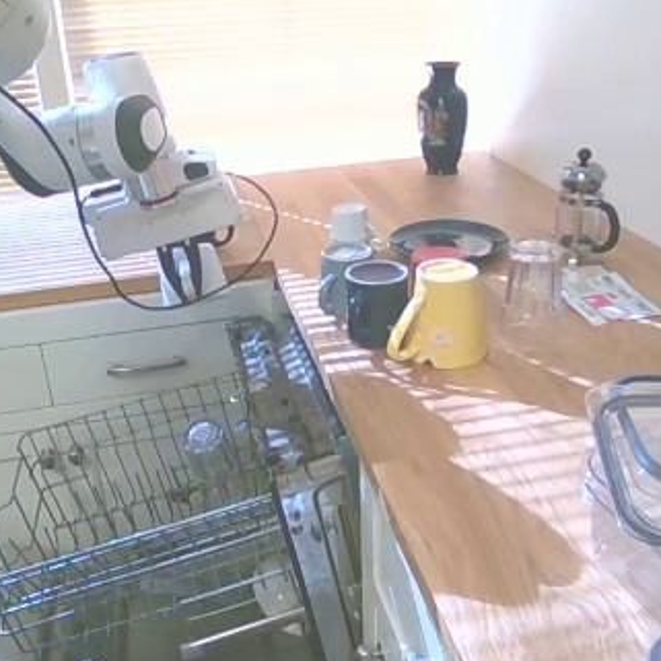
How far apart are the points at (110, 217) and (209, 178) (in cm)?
14.1
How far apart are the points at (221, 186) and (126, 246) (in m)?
0.152
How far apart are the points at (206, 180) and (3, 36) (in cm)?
38.0
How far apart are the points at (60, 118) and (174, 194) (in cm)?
18.8
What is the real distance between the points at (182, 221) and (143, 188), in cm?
7.7
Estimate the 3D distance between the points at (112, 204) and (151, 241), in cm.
7.2
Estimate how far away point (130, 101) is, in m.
0.921
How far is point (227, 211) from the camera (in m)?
1.083
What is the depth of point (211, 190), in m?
1.069
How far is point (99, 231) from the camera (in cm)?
106.9
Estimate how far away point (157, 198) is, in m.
1.057
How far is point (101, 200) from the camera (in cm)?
106.6
